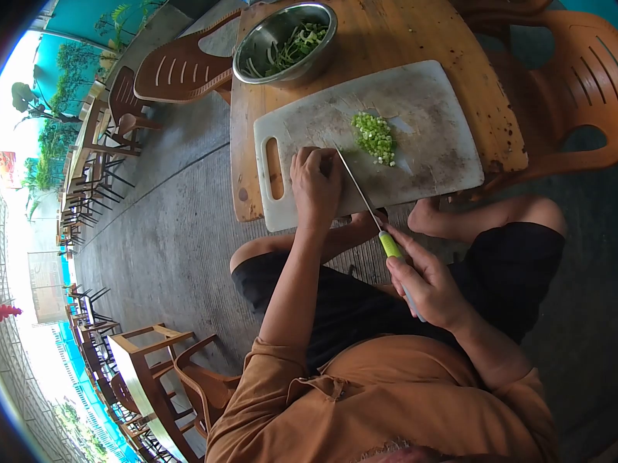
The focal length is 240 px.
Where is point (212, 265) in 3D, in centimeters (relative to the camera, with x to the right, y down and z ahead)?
(-59.3, 20.6, 136.1)

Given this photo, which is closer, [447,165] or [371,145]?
[447,165]

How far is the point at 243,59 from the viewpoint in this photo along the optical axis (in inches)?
16.06

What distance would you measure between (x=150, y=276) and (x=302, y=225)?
6.744ft

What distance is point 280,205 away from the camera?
17.29 inches

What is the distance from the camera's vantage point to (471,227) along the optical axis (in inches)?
17.62

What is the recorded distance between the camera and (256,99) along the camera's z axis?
48.4 cm

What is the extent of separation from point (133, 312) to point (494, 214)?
10.369 feet

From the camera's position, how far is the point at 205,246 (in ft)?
4.55

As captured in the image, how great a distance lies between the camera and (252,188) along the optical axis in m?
0.48

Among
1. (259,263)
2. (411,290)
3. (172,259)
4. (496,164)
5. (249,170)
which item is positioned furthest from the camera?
(172,259)

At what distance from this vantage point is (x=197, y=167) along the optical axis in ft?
4.67

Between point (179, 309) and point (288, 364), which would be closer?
point (288, 364)

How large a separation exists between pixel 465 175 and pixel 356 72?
0.28m

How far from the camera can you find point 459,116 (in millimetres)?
295

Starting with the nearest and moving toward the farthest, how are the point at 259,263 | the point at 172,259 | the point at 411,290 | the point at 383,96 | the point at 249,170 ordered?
the point at 411,290
the point at 383,96
the point at 249,170
the point at 259,263
the point at 172,259

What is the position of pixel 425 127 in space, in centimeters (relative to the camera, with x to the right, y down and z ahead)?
(18.4, -16.8, 32.2)

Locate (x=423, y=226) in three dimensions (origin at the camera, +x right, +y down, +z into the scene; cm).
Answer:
(32.7, -1.3, 62.8)

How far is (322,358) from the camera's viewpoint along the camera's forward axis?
0.42 meters

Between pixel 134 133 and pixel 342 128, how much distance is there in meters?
2.50

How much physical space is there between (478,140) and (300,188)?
30.4 centimetres

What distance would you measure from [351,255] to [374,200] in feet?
2.15
